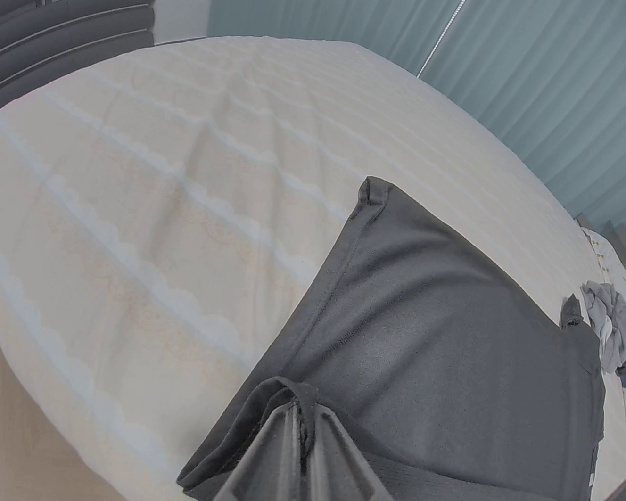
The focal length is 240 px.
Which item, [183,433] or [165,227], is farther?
[165,227]

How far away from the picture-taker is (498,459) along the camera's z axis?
133 mm

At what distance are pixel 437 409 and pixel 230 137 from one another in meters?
0.310

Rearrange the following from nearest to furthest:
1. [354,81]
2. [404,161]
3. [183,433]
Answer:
[183,433], [404,161], [354,81]

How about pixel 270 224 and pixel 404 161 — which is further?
pixel 404 161

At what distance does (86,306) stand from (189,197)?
0.360 ft

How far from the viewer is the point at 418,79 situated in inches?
37.24

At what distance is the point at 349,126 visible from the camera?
34.7cm

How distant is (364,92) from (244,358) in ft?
1.840

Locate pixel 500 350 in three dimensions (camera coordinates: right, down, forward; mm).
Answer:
(197, 97, 205)

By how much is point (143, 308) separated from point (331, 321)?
4.76 inches

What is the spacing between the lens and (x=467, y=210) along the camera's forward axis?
0.337 metres

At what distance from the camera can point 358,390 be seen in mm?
140

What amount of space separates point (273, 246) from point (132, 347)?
0.117 metres

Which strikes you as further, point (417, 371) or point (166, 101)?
point (166, 101)

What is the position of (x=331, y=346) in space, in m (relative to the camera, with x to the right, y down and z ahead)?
(0.012, 0.061, 0.150)

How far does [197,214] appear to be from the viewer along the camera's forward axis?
6.97 inches

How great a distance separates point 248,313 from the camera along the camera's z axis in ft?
0.487

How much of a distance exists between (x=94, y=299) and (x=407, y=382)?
21.9cm

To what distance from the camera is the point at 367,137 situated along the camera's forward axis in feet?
1.131

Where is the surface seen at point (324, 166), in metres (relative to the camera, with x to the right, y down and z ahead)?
(0.013, -0.091, 0.264)

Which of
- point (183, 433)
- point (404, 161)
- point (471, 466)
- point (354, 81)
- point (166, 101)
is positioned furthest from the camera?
point (354, 81)

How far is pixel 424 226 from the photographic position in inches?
9.94
